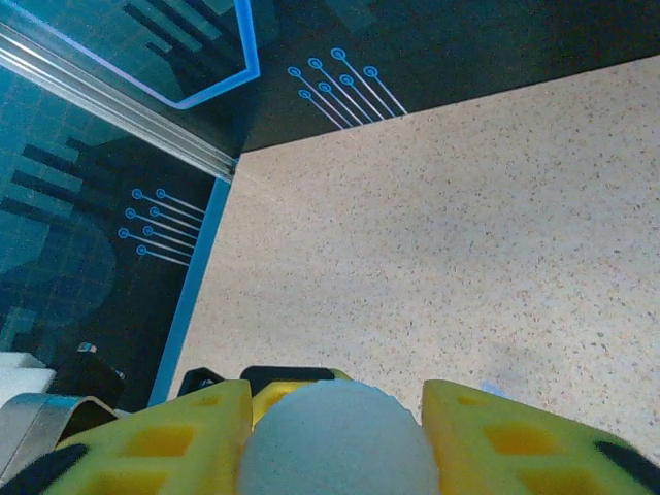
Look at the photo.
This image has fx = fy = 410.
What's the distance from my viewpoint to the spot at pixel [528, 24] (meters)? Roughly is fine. 0.36 m
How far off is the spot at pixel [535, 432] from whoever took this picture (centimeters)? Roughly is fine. 7 cm
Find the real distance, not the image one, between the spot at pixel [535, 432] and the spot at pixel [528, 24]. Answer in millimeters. 397 mm
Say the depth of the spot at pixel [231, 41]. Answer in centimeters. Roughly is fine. 48 cm
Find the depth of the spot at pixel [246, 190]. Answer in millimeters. 720 mm
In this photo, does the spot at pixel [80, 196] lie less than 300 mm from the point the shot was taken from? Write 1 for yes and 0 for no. 0
